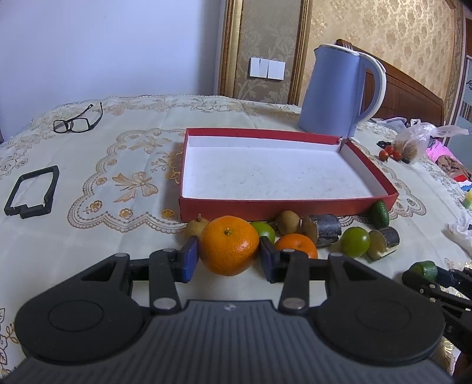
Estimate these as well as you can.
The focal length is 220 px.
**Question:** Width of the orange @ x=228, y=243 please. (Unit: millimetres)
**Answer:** To grasp the orange @ x=228, y=243, the gripper must open about 38 millimetres.

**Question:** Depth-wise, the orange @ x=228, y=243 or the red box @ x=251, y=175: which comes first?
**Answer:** In the depth comparison of the orange @ x=228, y=243 and the red box @ x=251, y=175, the closer one is the orange.

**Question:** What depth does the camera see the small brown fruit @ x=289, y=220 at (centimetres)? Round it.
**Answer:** The small brown fruit @ x=289, y=220 appears at a camera distance of 23 centimetres.

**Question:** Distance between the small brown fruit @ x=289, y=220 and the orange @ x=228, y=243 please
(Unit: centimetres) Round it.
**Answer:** The distance from the small brown fruit @ x=289, y=220 to the orange @ x=228, y=243 is 11 centimetres.

